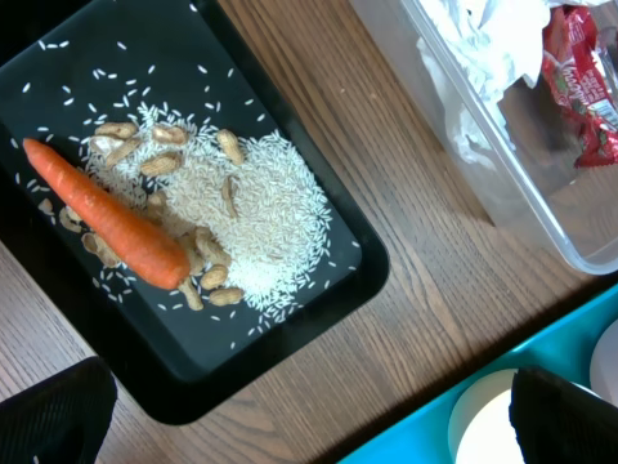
Input: Report fingertip-to-red wrapper range. Measure in mm.
Output: approximately 260mm
Input: In order to align with the carrot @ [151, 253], should the arm translate left or right?
Output: left
Input: How far forward until the jaws are level with the carrot in mm?
Output: approximately 159mm
